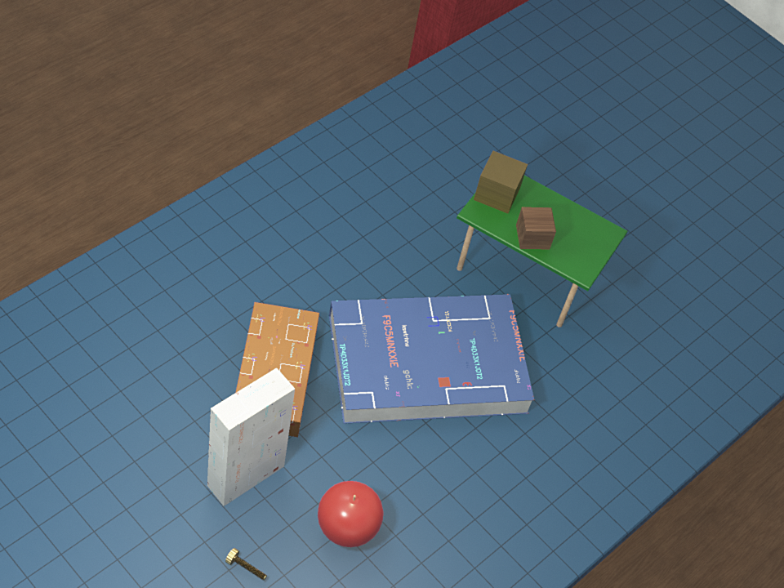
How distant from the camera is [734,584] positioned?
238.9 cm

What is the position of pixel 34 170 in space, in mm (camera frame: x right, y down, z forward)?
(-719, -249, 2724)

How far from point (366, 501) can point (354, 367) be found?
20.8 centimetres

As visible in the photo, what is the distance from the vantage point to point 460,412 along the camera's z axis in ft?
5.676

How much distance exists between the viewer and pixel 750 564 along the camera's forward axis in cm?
241.6

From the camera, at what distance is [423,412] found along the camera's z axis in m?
1.717

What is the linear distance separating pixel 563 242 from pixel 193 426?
536 mm

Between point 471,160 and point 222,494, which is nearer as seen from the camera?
point 222,494

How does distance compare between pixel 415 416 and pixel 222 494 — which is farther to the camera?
pixel 415 416

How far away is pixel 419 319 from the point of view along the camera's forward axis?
177.6 centimetres

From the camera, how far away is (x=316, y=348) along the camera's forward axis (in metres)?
1.770

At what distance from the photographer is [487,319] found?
5.873ft

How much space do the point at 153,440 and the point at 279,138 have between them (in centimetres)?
130.6

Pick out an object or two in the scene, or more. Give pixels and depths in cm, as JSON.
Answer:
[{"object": "block", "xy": [500, 181], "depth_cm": 176.1}, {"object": "book", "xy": [429, 358], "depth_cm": 174.1}]

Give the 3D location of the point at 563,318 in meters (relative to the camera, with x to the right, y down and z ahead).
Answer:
(0.231, 0.034, 1.826)

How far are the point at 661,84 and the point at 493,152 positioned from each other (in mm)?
485

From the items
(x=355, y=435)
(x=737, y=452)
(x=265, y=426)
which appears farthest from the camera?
(x=737, y=452)

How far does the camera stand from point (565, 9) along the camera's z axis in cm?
222.2
